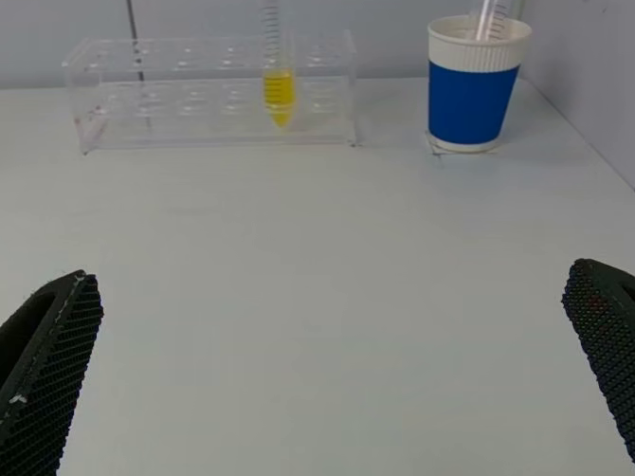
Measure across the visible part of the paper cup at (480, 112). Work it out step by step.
Physical size: about 8.5 cm
Edges: (480, 42), (480, 151)
Size in pixels = 151 - 42 = 109 px
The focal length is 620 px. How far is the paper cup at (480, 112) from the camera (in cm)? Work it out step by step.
Distance = focal length * physical size / size in pixels = 620 * 8.5 / 109 = 48.3 cm
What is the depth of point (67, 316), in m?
0.106
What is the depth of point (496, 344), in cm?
31.6
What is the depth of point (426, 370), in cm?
30.2
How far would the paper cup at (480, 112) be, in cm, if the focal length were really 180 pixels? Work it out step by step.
Distance = focal length * physical size / size in pixels = 180 * 8.5 / 109 = 14.0 cm
